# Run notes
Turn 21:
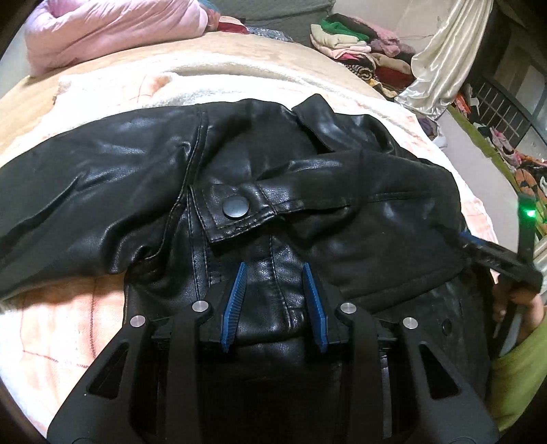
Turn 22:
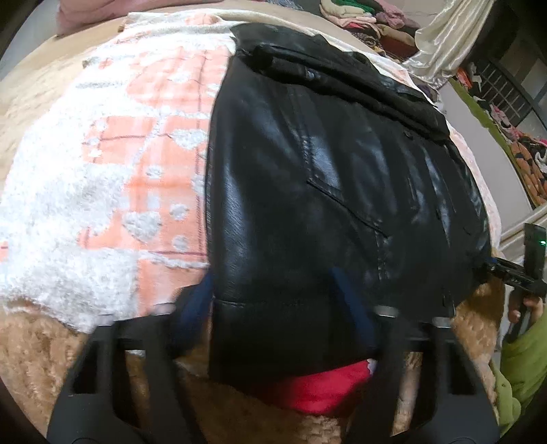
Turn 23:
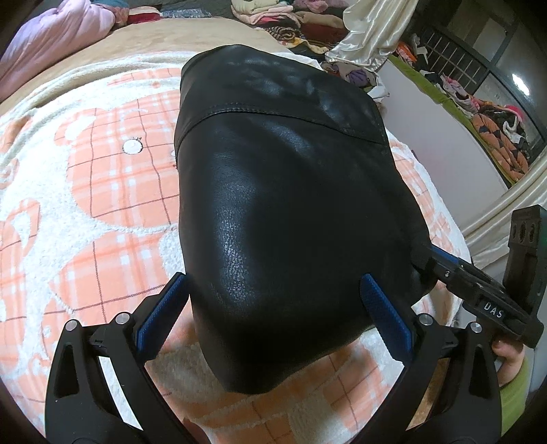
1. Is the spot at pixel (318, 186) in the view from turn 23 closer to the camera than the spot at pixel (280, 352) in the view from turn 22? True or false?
false
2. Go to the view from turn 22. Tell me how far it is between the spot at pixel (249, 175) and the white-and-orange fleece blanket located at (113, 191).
8.2 cm
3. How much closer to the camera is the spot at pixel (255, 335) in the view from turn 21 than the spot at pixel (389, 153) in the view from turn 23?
7.5 cm
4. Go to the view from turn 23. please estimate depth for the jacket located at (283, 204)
10.0 cm
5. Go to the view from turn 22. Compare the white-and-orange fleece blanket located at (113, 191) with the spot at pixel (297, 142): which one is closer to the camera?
the white-and-orange fleece blanket located at (113, 191)
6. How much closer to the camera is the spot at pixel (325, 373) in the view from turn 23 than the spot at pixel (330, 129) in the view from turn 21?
10.1 cm
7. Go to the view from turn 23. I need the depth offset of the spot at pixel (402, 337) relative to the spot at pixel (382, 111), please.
-140.2 cm
